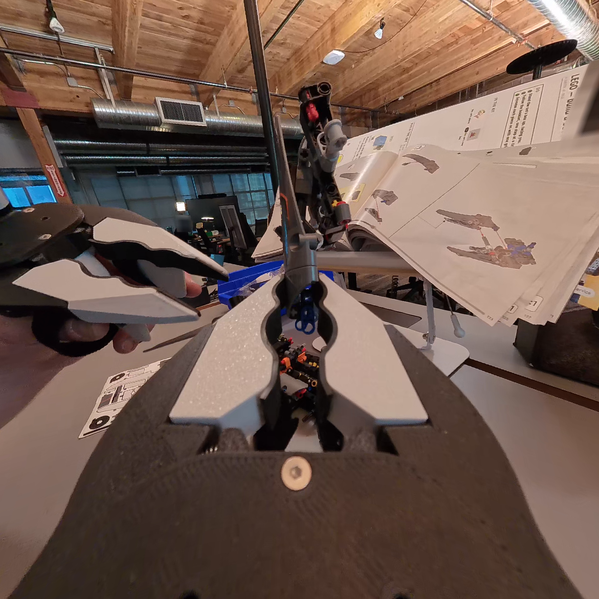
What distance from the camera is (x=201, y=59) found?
3833mm

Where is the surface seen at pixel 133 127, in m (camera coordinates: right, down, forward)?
(-2.594, -2.692, 3.932)

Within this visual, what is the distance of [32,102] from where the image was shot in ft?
11.310

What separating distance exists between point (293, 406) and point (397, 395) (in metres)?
0.283

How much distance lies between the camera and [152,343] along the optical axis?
0.586 meters

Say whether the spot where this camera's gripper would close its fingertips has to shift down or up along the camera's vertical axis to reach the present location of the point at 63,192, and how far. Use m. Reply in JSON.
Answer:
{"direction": "up", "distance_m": 1.634}

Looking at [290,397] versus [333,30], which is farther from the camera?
[333,30]

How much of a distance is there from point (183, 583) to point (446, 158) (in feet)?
1.436

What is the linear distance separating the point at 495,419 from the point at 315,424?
0.663 ft

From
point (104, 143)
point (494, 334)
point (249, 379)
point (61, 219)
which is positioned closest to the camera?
point (249, 379)

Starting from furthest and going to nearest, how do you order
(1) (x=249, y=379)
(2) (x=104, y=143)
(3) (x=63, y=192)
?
(2) (x=104, y=143) > (3) (x=63, y=192) > (1) (x=249, y=379)

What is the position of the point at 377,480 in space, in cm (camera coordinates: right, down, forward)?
(1.5, 3.5, 4.8)

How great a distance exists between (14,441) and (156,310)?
419 millimetres

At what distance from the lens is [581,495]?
0.665 ft

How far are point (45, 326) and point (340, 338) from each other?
0.173 m

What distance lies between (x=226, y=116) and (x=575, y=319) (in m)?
5.463

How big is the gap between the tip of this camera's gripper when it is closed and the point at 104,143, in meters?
6.152

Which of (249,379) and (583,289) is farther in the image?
(583,289)

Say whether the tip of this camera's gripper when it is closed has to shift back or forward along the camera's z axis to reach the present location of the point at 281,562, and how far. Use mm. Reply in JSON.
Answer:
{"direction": "back", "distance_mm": 113}

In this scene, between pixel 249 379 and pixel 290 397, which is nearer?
pixel 249 379

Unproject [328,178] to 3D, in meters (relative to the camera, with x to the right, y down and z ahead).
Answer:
(0.014, -0.060, 0.125)

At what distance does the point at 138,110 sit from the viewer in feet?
12.207

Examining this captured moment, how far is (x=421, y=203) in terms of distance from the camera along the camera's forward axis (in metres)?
0.301

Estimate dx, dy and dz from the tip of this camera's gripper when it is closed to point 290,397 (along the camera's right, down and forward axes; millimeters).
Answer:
(-12, 136, 157)

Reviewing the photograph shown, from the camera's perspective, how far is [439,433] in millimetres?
60

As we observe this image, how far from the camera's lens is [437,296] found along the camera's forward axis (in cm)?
213.2

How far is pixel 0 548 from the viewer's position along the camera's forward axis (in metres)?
0.221
